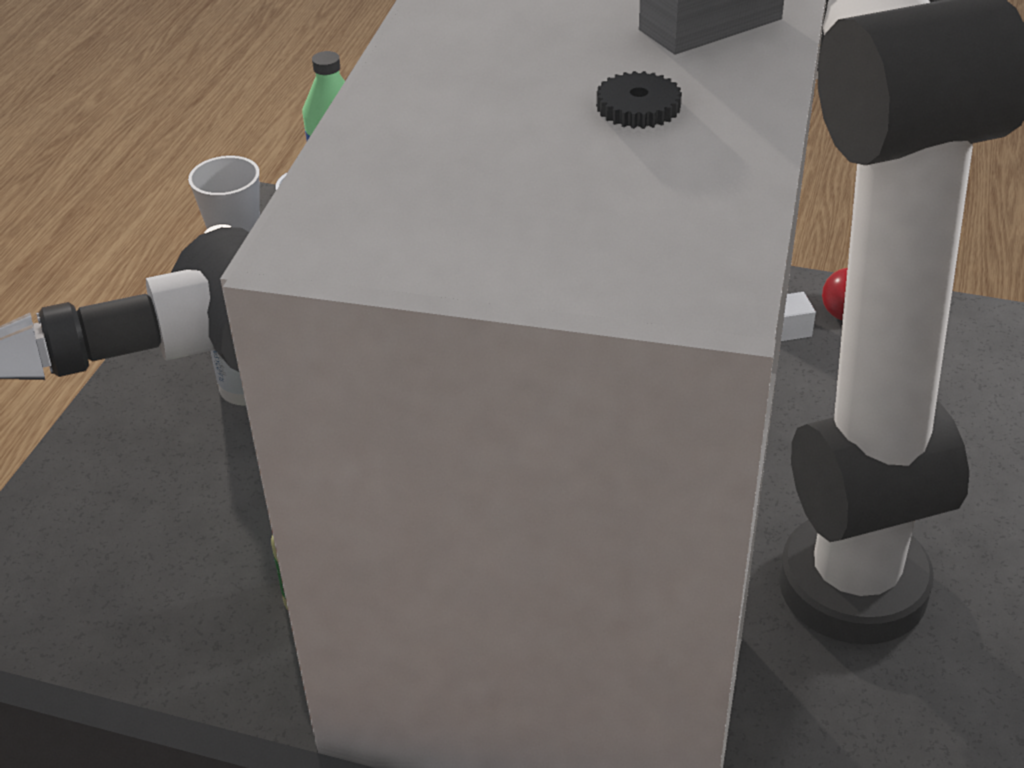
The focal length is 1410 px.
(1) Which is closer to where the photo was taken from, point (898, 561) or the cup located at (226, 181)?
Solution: point (898, 561)
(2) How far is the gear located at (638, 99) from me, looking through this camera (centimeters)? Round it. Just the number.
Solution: 67
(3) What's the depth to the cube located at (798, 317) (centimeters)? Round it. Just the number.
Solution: 146
